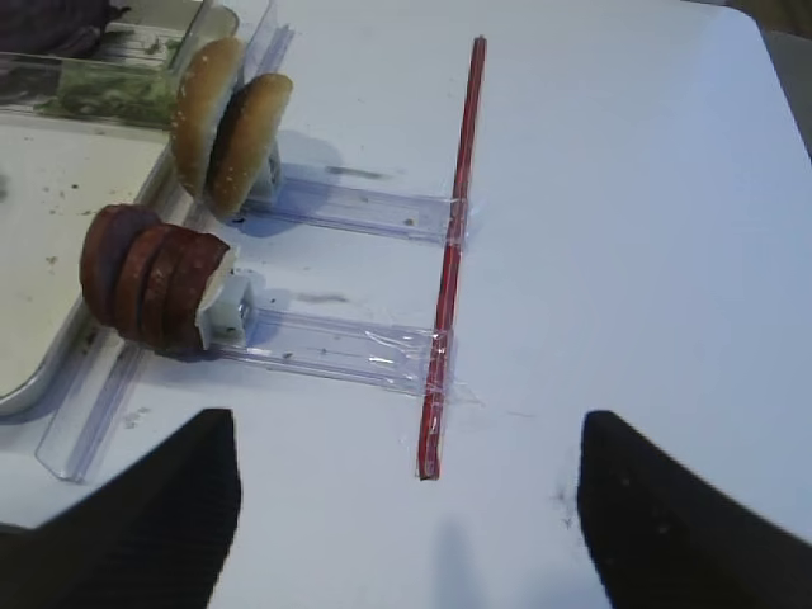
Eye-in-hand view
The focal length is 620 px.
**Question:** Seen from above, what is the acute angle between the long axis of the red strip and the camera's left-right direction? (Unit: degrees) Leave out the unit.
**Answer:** 82

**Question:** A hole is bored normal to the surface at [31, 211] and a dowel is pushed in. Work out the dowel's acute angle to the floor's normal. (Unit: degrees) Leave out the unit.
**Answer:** 0

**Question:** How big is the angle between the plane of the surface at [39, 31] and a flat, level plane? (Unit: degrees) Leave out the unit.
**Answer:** 22

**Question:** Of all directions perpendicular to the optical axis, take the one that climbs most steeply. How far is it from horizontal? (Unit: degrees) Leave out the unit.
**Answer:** 35

